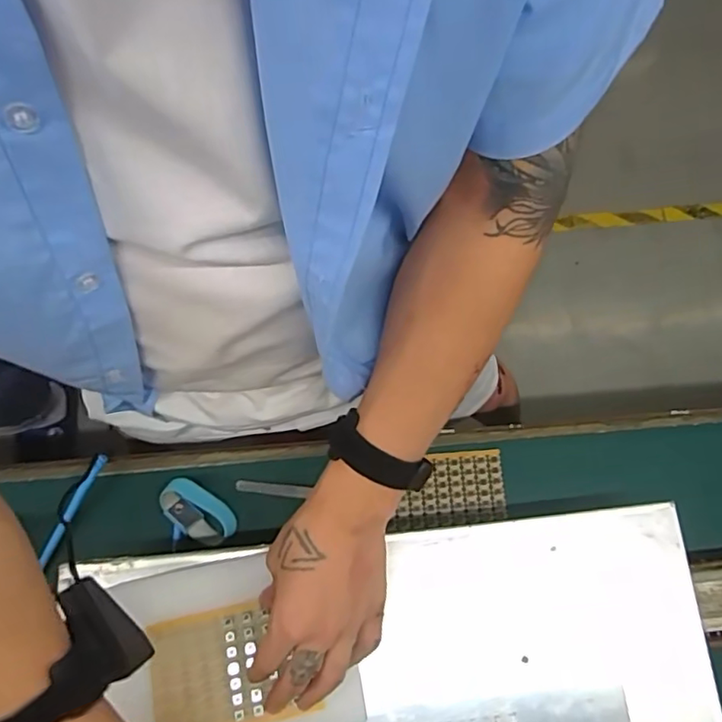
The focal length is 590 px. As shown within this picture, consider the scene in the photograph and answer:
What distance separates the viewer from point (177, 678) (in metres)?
0.445

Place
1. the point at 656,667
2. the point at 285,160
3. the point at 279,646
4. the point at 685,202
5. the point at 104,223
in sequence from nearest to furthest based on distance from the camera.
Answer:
the point at 285,160 < the point at 104,223 < the point at 279,646 < the point at 656,667 < the point at 685,202

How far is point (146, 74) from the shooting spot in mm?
204

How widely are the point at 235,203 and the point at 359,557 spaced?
251 millimetres

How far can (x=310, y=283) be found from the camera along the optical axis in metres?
0.286

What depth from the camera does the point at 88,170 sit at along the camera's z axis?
0.261 m

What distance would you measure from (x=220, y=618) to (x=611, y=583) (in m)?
0.320

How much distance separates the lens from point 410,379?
366 millimetres

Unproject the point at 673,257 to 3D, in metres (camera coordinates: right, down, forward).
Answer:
(0.800, -0.264, 1.436)

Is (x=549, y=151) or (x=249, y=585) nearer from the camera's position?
(x=549, y=151)

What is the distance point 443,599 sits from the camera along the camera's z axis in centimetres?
48.1

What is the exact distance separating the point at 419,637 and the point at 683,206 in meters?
1.421

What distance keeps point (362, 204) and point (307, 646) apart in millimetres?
302

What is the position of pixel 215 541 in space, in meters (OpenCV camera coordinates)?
(-0.137, 0.174, 0.574)

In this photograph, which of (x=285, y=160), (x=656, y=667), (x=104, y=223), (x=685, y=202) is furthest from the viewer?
(x=685, y=202)

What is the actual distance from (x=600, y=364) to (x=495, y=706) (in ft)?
3.523

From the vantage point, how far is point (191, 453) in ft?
1.976

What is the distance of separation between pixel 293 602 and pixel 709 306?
137.9 cm

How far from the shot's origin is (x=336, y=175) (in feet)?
0.768

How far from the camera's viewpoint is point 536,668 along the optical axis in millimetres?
454

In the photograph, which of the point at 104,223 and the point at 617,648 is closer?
the point at 104,223

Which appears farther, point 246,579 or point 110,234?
point 246,579

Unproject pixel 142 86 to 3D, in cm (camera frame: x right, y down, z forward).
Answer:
(-7.3, -9.2, 20.8)
